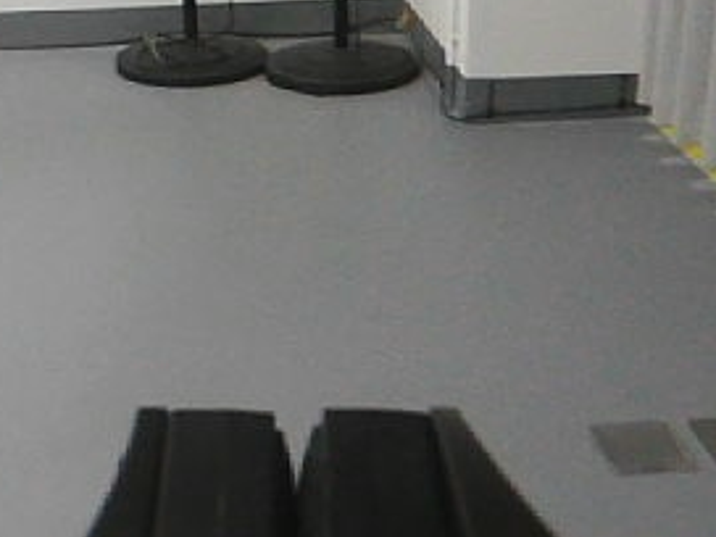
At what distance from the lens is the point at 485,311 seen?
7.078 ft

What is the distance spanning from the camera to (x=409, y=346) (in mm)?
2060

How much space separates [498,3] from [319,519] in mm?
2844

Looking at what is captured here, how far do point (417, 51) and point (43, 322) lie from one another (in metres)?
1.58

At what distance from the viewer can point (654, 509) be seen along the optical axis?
169.7 cm

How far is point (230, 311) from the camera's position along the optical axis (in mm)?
2155

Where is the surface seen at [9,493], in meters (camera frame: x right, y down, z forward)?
(-0.452, 0.291, 1.711)

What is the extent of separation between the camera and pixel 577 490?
1729 millimetres

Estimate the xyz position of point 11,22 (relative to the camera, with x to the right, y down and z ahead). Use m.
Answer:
(-0.946, -0.672, 3.500)

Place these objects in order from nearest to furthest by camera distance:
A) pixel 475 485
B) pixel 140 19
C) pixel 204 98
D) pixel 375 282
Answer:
1. pixel 475 485
2. pixel 375 282
3. pixel 204 98
4. pixel 140 19

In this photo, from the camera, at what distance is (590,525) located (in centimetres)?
166.2

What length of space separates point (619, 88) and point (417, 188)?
2.084ft

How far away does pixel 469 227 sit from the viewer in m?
2.45

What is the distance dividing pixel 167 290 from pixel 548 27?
3.816 ft

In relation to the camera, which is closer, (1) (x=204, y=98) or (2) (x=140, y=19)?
(1) (x=204, y=98)

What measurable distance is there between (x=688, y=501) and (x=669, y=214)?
0.91 m

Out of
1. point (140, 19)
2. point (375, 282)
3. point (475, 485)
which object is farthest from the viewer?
point (140, 19)

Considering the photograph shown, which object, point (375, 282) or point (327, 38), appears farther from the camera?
point (327, 38)

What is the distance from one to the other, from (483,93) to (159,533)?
2.90 m

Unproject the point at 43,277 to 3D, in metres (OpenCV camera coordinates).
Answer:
(-0.550, 0.017, 2.274)

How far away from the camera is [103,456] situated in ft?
5.81

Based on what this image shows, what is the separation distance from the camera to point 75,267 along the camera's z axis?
7.564 feet

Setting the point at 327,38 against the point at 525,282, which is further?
the point at 327,38
